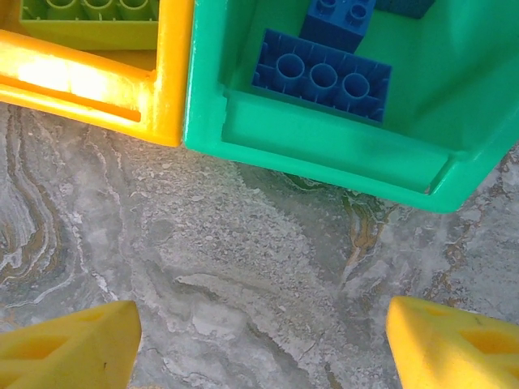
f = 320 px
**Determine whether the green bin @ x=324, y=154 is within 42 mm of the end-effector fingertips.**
no

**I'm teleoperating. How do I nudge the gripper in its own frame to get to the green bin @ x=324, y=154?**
25 mm to the right / 33 mm up / 51 mm forward

